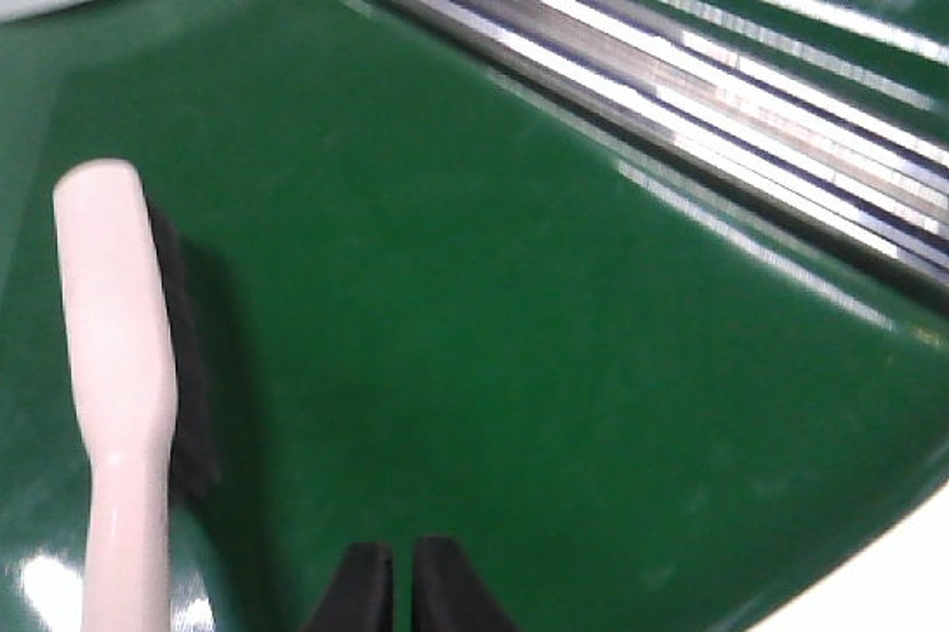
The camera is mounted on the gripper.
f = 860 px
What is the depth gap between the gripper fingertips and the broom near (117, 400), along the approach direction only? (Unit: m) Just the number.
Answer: 0.164
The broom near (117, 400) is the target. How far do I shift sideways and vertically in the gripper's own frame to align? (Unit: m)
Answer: left 0.090, down 0.035
